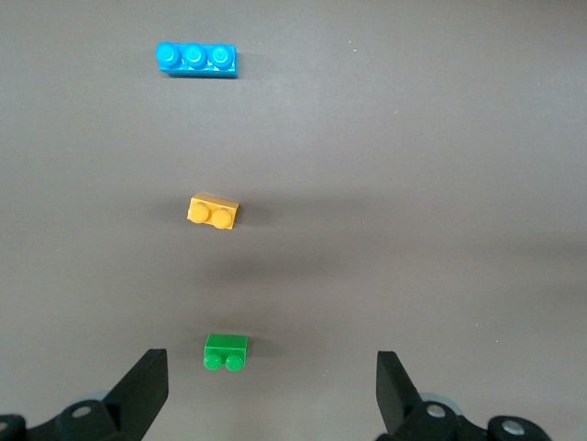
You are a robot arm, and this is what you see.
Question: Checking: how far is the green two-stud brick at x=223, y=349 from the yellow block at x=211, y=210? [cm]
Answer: About 21.5 centimetres.

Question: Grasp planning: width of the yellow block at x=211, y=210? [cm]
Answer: About 4.0 centimetres.

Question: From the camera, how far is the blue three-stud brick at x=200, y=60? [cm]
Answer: About 43.6 centimetres.

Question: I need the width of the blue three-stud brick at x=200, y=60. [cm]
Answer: About 4.2 centimetres.

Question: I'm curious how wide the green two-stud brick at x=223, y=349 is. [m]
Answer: About 0.062 metres.

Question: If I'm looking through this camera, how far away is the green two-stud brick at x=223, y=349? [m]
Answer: About 0.538 metres.

